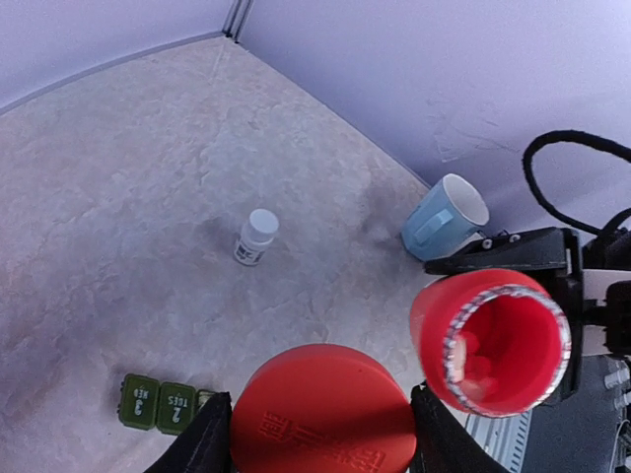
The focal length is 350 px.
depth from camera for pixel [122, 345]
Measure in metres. About 0.257 m.
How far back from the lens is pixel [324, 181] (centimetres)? Somewhere near 48.9 cm.
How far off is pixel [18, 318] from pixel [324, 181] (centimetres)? It comes to 41.1 cm.
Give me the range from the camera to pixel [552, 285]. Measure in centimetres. It's roughly 16.1 cm from the lens.
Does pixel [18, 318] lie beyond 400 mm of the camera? no
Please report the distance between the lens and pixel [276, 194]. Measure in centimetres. Roughly 43.4 cm.
